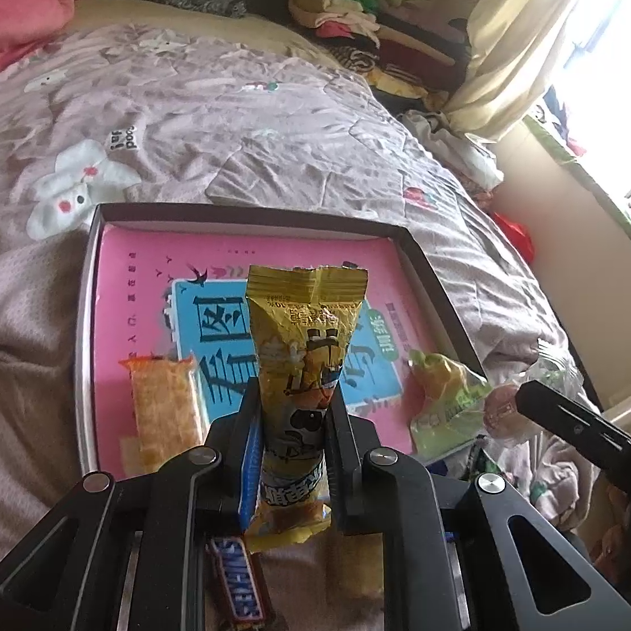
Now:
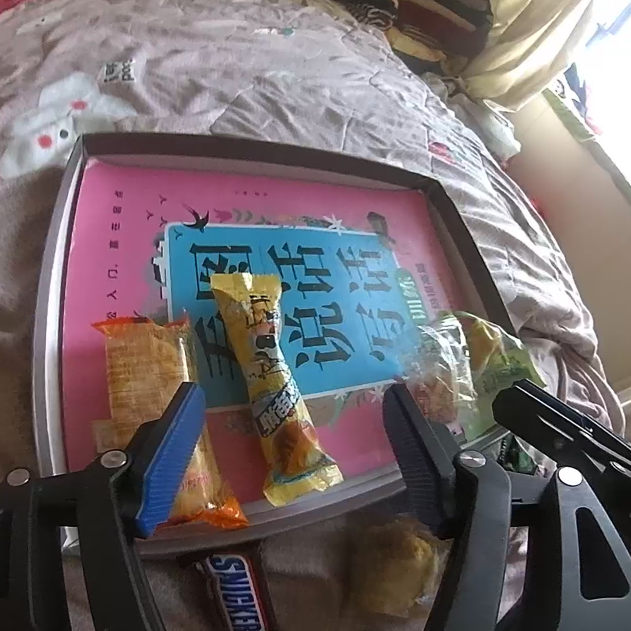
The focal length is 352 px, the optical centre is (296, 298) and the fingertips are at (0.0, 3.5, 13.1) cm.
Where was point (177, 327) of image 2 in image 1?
[186, 363]
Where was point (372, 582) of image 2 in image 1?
[349, 566]
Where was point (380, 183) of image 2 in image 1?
[354, 235]
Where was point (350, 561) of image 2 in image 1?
[331, 551]
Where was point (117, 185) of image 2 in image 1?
[131, 247]
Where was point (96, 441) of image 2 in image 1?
[123, 451]
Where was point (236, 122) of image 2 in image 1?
[227, 185]
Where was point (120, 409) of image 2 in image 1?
[145, 425]
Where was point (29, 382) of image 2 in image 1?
[71, 406]
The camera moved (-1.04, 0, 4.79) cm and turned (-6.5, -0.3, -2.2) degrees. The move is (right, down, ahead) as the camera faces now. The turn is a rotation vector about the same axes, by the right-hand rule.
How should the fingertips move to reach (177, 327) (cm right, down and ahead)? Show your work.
Same point in image 1: (186, 363)
Lens distortion: too large to triangulate
Depth by eye ~ 15.3 cm
Right of the camera ~ -5.4 cm
Down from the camera ~ 1.3 cm
From the fingertips = (right, down, depth) - fingertips = (-5.4, 1.3, 15.3) - (0.0, 3.5, 13.1) = (-5.4, -2.2, 2.2) cm
Between the fingers? no
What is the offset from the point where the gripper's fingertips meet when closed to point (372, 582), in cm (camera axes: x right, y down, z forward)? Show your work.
Same point in image 1: (349, 566)
Lens distortion: too large to triangulate
Depth by eye ~ 12.2 cm
Right of the camera ~ 3.6 cm
Down from the camera ~ 13.3 cm
From the fingertips = (right, down, depth) - fingertips = (3.6, 13.3, 12.2) - (0.0, 3.5, 13.1) = (3.6, 9.8, -0.9) cm
Between the fingers? no
